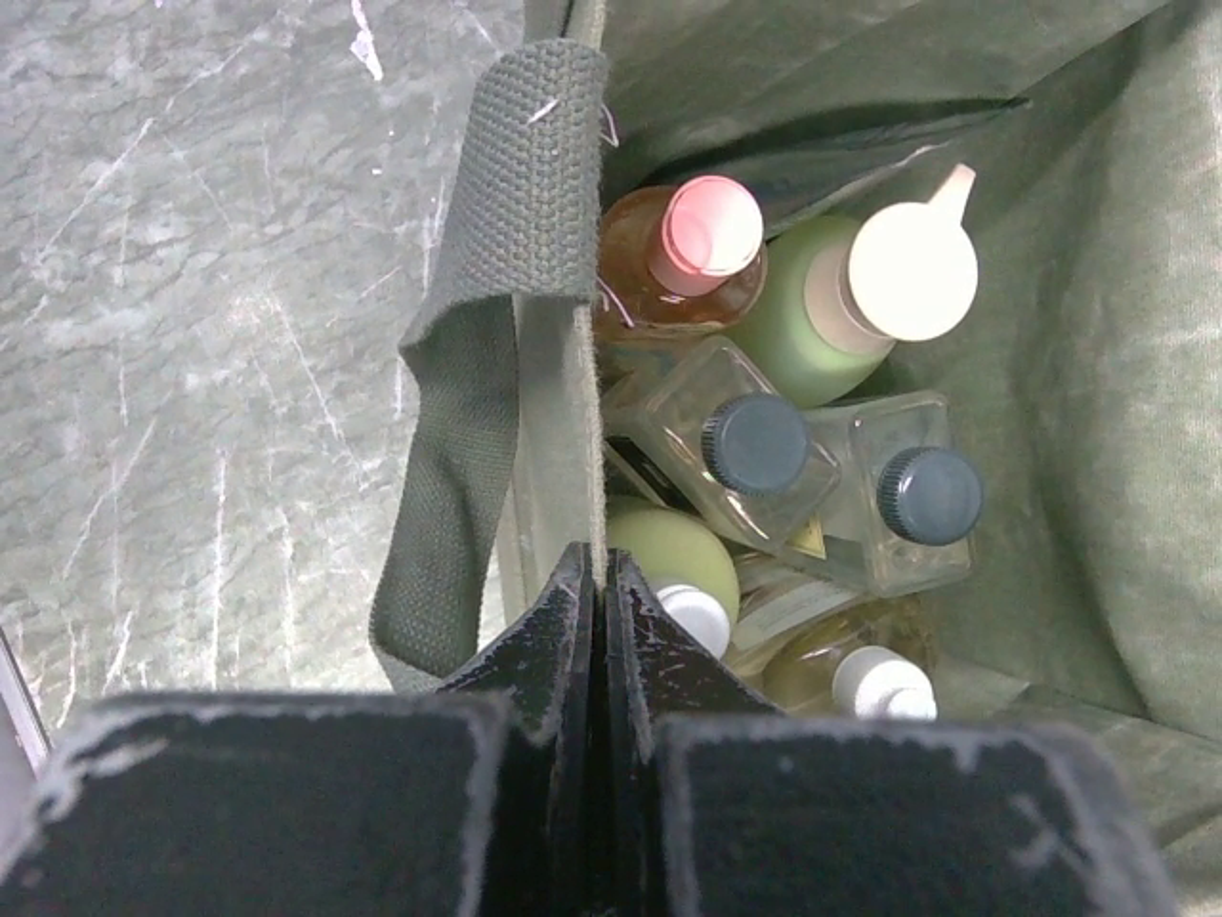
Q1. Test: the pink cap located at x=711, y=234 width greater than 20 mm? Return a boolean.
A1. true

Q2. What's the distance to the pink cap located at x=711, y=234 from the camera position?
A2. Estimated at 226 mm.

